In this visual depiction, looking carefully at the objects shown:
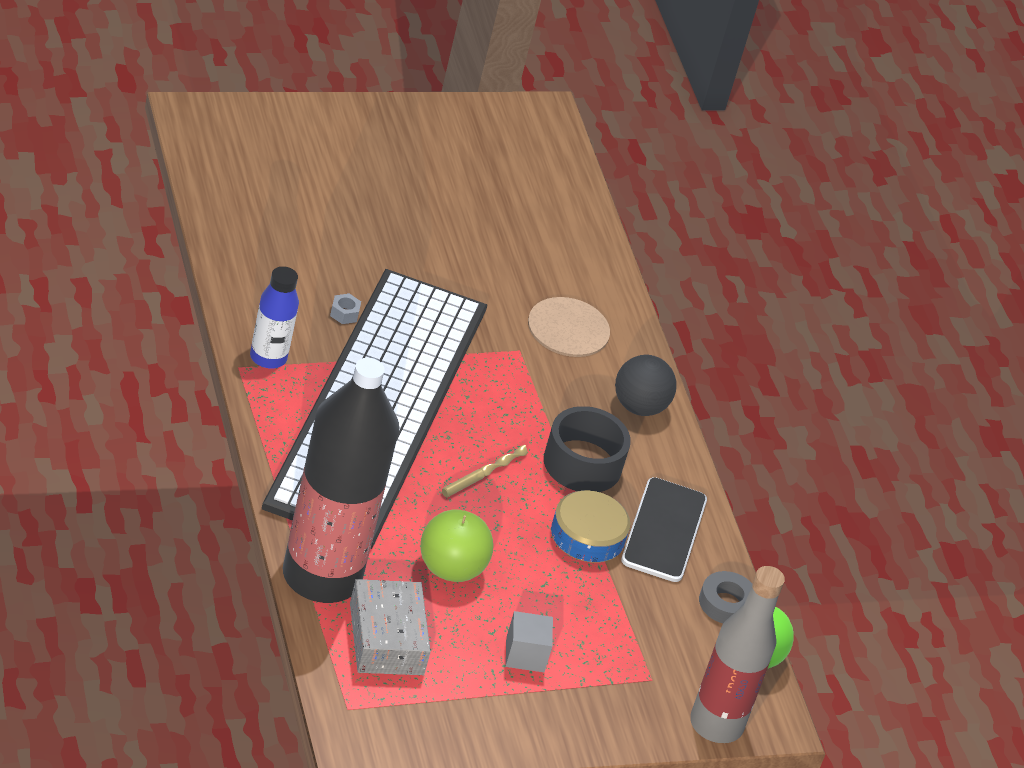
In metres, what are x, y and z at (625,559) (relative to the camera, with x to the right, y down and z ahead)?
(0.126, 0.195, 3.694)

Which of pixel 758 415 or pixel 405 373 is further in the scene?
pixel 758 415

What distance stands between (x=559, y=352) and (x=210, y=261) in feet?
1.401

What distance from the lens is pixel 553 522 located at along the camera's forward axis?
3.698 m

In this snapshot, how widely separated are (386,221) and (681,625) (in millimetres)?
695

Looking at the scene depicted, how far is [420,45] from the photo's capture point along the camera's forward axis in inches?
220.06

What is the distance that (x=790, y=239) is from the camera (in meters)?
5.411

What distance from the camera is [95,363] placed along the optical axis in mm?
4888

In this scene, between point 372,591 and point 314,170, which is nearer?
point 372,591

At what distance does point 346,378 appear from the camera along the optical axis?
12.470 ft

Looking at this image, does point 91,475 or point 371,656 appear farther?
point 91,475

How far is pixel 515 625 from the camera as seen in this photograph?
3540 mm

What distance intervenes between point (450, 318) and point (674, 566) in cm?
43.2

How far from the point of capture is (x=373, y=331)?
12.687ft

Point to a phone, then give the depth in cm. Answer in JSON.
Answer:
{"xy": [664, 529], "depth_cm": 373.9}

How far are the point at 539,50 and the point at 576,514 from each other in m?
2.081

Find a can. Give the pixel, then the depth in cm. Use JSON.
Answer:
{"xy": [590, 526], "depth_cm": 368.0}

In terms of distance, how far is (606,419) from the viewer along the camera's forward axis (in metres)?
3.797

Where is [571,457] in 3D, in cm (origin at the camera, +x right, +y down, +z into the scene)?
(6.7, 8.3, 373.8)
